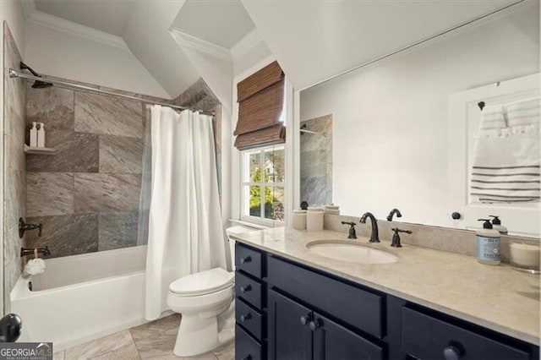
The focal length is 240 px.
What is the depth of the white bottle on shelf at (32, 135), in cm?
213.9
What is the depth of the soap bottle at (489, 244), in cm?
84.9
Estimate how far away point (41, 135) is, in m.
2.164
